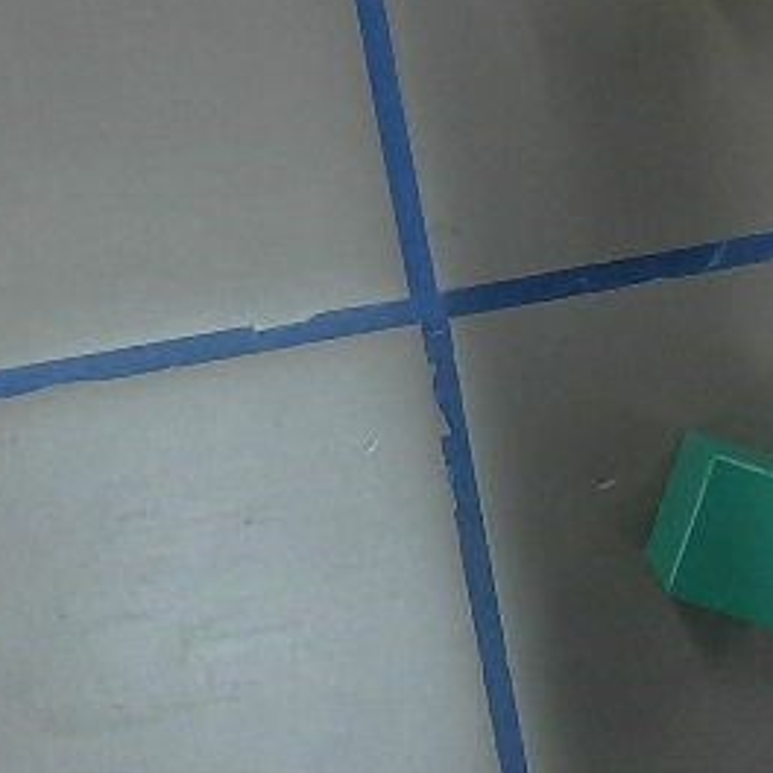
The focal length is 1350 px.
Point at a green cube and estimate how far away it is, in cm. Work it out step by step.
Location: (751, 531)
Edge pixels: (722, 610), (772, 460)
Apparent size = sqrt((772 - 722)^2 + (610 - 460)^2) = 158 px
Real size: about 5.1 cm
Depth = focal length * real size / apparent size = 1350 * 5.1 / 158 = 43.6 cm
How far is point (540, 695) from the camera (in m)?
0.494
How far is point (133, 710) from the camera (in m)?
0.495
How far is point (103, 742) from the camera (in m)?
0.496
